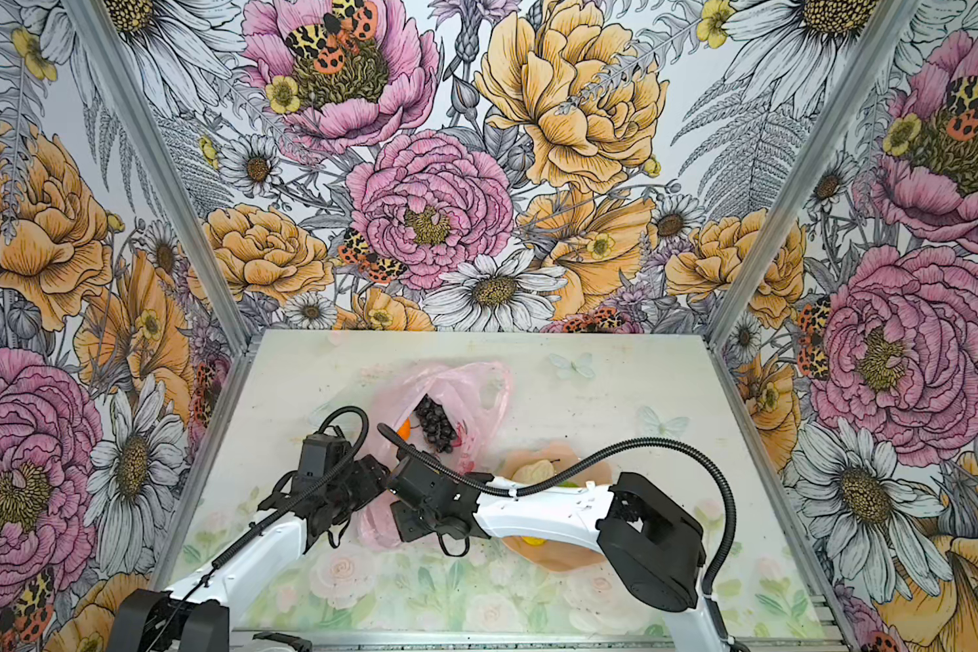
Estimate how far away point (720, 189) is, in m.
0.98
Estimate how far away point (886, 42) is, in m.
0.77
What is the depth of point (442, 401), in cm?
100.9
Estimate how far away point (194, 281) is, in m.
1.07
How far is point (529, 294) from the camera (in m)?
1.18
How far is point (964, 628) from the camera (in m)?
0.67
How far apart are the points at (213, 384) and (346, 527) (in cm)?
59.7
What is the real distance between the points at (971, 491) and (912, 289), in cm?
29.4
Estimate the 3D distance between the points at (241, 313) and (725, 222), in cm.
111.5
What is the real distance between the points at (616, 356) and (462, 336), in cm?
38.2
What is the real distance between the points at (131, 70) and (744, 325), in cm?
131.2
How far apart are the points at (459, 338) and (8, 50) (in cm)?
90.5
